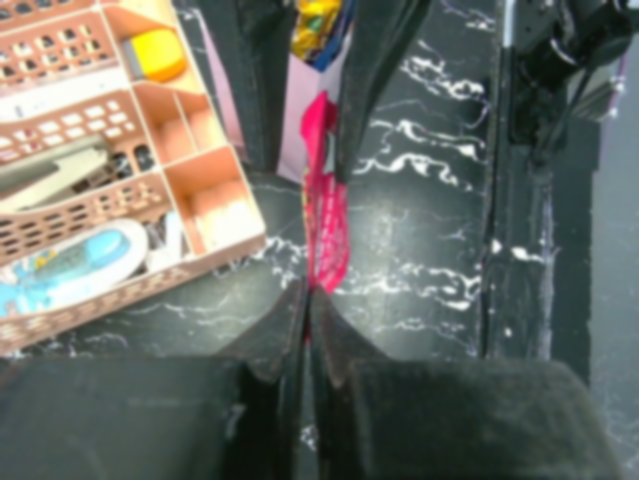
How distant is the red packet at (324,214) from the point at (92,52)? ~36.3 centimetres
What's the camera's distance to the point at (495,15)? The depth is 48.4 centimetres.
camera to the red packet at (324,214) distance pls It's roughly 16.0 centimetres from the lens.
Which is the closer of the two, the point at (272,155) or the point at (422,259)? The point at (272,155) is nearer.
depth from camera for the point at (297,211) 41.9 centimetres, roughly.
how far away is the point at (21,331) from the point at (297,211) roughly 26.5 centimetres
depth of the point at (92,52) Depth: 38.4 centimetres.
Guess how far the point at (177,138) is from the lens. It's roughly 40.6 centimetres from the lens.
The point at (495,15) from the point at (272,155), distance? Close to 47.9 centimetres.
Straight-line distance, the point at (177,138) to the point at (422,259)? I'd say 29.0 centimetres.
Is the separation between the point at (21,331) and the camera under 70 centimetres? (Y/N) Y
